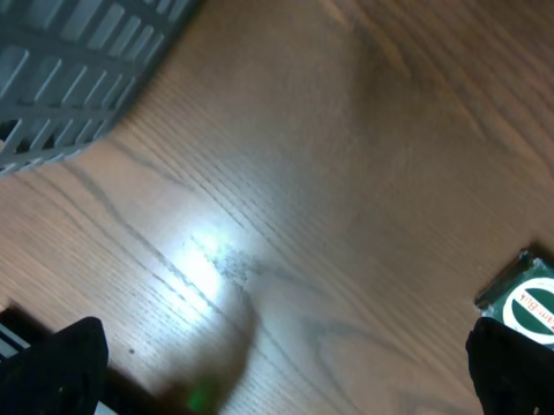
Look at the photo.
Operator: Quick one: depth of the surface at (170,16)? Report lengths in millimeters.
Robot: 248
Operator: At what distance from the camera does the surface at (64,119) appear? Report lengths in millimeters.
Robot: 223
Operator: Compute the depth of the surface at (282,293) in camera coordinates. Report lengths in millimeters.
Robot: 336
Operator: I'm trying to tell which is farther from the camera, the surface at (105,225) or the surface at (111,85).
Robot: surface at (105,225)
